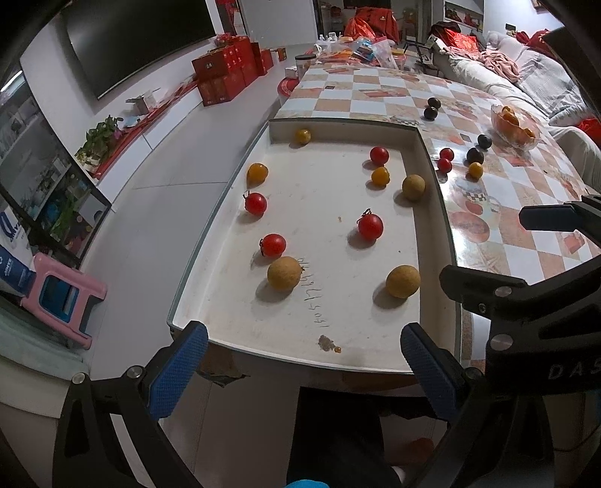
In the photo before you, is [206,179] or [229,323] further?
[206,179]

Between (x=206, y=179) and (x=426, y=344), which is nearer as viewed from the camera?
(x=426, y=344)

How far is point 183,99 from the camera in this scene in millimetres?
1527

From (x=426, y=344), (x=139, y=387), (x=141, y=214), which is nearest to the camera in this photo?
(x=139, y=387)

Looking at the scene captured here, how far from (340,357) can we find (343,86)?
0.535 m

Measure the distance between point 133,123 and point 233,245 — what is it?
1.970 metres

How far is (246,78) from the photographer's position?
1.894 meters

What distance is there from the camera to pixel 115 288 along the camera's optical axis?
0.898m

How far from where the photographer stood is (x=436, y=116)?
0.313 m

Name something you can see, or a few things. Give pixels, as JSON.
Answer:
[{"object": "white tray", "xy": [210, 330]}]

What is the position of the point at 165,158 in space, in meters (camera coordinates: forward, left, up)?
(1.386, 1.016, 0.732)

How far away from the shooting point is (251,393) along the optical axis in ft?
2.112

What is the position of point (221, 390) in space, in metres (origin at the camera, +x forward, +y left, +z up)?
(0.654, 0.274, -0.451)

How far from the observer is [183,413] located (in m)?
0.611

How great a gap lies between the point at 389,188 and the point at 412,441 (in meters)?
0.778

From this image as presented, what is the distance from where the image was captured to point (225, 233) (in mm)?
226

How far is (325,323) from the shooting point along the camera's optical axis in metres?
0.170

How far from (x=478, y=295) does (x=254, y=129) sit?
1.623 m
